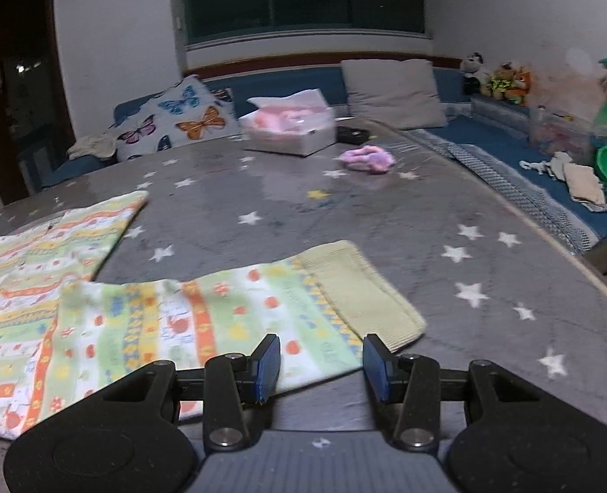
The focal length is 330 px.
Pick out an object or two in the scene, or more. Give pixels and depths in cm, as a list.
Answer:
- tissue box [290,129]: 43.3 cm
- pink cloth [367,159]: 37.6 cm
- grey cushion [393,92]: 172.2 cm

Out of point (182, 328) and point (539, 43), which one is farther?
point (539, 43)

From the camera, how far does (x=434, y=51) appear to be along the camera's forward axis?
2.354m

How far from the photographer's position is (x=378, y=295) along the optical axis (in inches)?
7.77

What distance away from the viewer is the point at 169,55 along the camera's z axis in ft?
5.322

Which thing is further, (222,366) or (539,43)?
(539,43)

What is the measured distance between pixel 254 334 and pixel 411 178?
27.2 centimetres

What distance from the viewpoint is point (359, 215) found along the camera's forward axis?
0.298 metres

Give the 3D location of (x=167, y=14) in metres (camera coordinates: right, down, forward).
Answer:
(-0.837, -1.409, 1.465)

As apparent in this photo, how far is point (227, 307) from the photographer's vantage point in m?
0.202

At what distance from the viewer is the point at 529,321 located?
17.2cm

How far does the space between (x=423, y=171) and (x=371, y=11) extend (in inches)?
107.52

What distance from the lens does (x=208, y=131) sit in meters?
1.482

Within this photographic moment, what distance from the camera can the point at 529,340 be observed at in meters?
0.160

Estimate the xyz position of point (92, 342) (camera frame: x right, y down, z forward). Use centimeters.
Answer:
(-14.4, 6.2, 18.0)

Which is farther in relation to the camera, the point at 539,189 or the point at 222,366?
the point at 539,189

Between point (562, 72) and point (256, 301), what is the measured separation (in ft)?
6.736

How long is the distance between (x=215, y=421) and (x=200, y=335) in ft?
0.442
